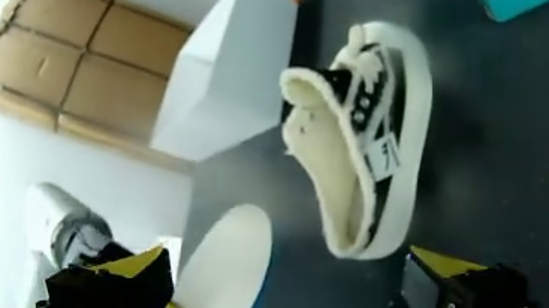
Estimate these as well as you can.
- Estimate the shoe near [356, 124]'s real width, not how big it looks in the image.
[A] 137 mm
[B] 477 mm
[C] 255 mm
[D] 890 mm
- [A]
- What's the distance from my viewpoint to the shoe near [356, 124]?
[A] 512 mm
[B] 1035 mm
[C] 253 mm
- [C]
